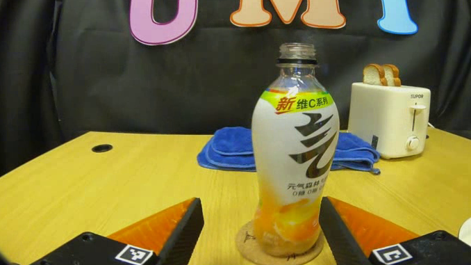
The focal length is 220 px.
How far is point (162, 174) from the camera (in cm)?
33.8
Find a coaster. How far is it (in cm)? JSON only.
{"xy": [245, 240], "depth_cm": 18.5}
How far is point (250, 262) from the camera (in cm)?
15.7
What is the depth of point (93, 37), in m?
0.519
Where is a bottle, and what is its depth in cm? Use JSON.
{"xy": [294, 125], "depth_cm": 12.4}
